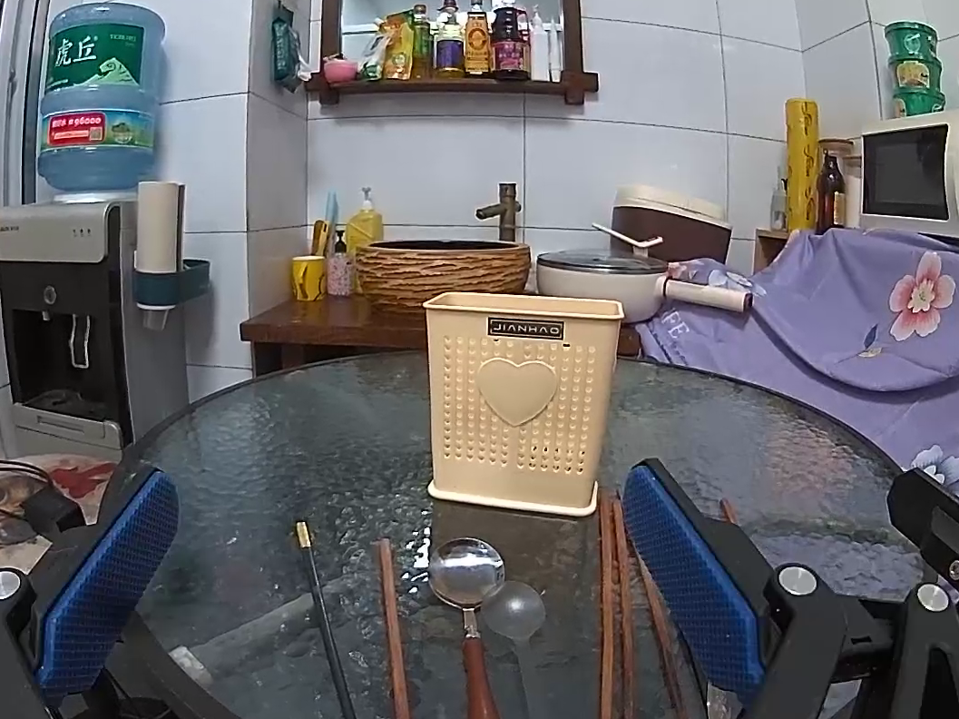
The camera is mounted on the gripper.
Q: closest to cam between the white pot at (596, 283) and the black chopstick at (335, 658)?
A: the black chopstick
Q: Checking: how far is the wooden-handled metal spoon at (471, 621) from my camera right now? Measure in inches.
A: approximately 10.8 in
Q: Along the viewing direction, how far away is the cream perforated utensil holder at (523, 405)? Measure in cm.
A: approximately 38.3 cm
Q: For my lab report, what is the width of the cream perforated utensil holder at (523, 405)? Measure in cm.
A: approximately 13.0 cm
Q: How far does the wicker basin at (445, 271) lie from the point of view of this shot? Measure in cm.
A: approximately 105.7 cm
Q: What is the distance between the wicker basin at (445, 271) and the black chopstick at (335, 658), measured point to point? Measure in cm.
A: approximately 85.7 cm
